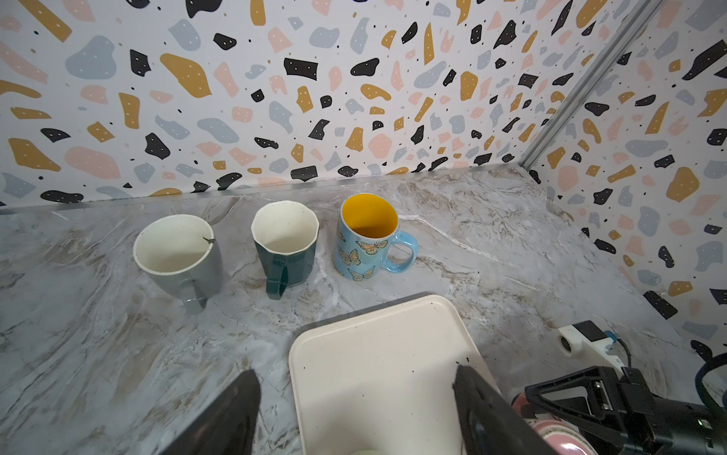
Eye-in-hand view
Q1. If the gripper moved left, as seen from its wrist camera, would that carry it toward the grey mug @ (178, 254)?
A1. yes

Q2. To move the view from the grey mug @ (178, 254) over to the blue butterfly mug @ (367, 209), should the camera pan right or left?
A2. right

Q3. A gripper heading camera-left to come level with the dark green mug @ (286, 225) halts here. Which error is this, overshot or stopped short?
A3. stopped short

